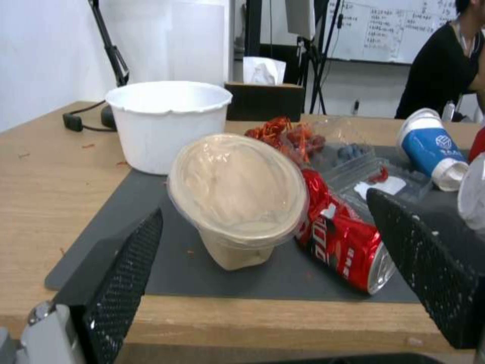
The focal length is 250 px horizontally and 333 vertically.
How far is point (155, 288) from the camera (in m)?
0.24
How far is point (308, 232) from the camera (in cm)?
27.7
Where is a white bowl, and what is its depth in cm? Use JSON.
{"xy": [162, 115], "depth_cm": 36.7}
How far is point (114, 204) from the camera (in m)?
0.35
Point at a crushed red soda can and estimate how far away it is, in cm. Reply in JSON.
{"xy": [332, 235], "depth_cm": 25.0}
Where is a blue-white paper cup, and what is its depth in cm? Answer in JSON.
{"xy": [425, 143], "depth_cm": 45.6}
